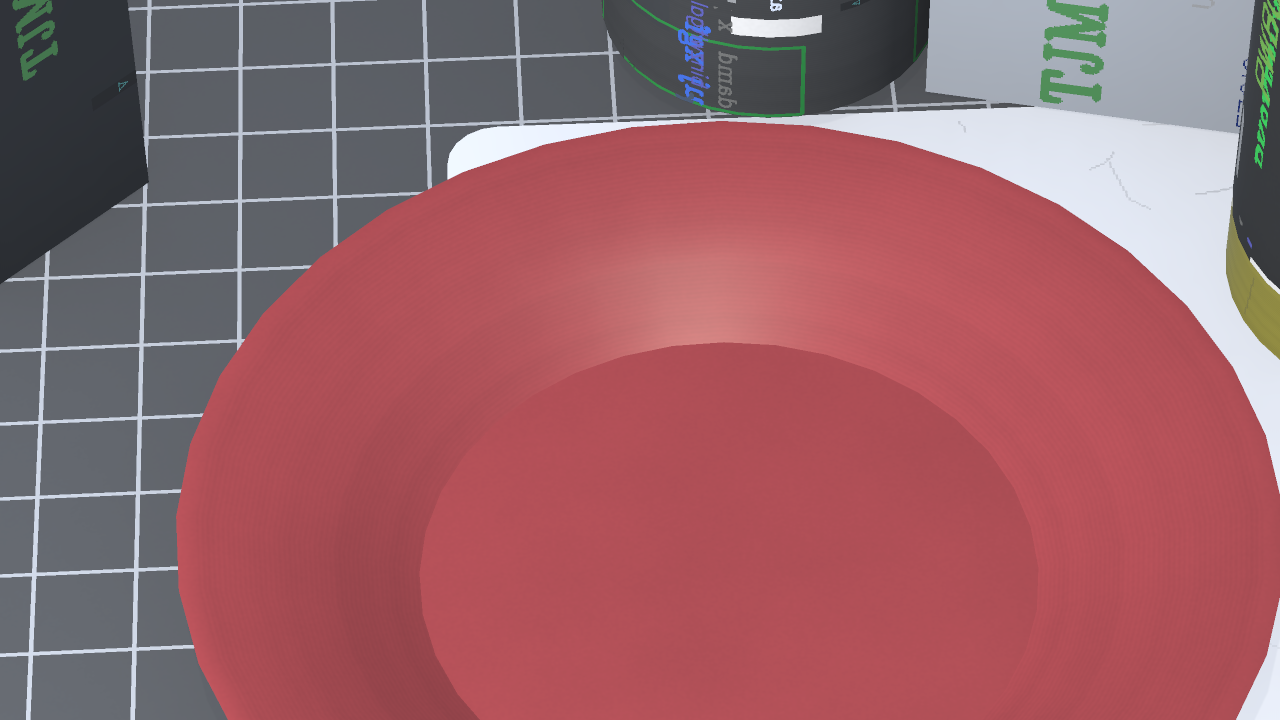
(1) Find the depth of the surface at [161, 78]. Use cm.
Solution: 89.5cm.
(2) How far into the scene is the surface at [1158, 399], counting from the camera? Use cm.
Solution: 81.9cm.
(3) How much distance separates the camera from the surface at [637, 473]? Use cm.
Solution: 82.3cm.
